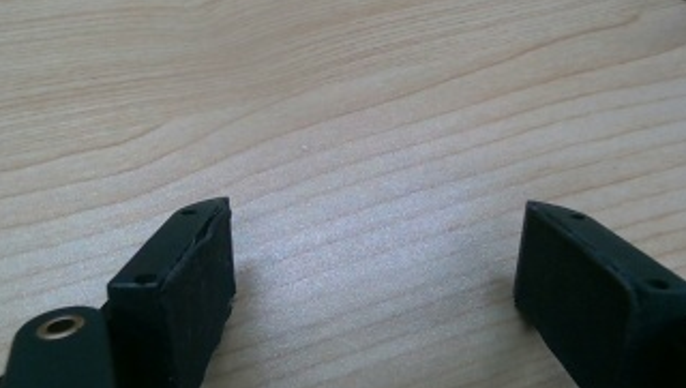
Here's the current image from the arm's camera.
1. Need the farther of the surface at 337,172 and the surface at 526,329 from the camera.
The surface at 337,172.
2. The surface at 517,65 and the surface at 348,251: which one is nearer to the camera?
The surface at 348,251.
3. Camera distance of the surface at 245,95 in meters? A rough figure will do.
0.14 metres.
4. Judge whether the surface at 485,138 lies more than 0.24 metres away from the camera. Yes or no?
No.
